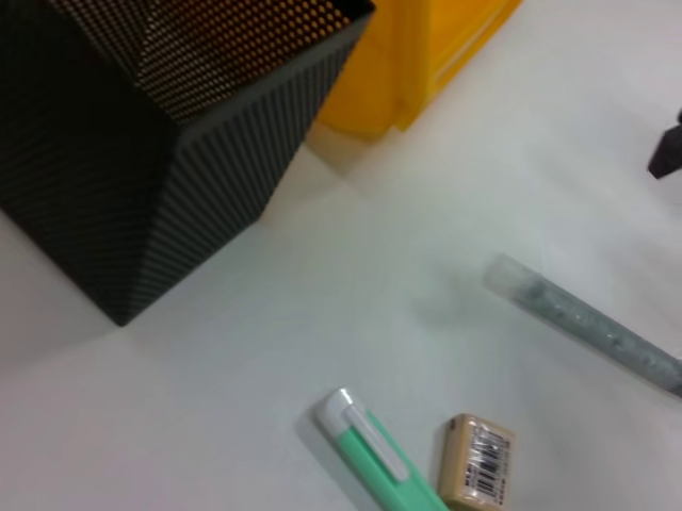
The camera depth at the surface at column 415, row 272 is 27.7 cm.
Measured point to point, the surface at column 218, row 484 and the surface at column 79, row 77 are 13.1 cm apart.
The photo places the surface at column 79, row 77 at a depth of 13.9 cm.
The Euclidean distance from the surface at column 429, row 463 to the surface at column 129, row 283 measures 12.5 cm.
Of the two, the surface at column 429, row 463 and the surface at column 129, row 283, the one nearest the camera is the surface at column 129, row 283.
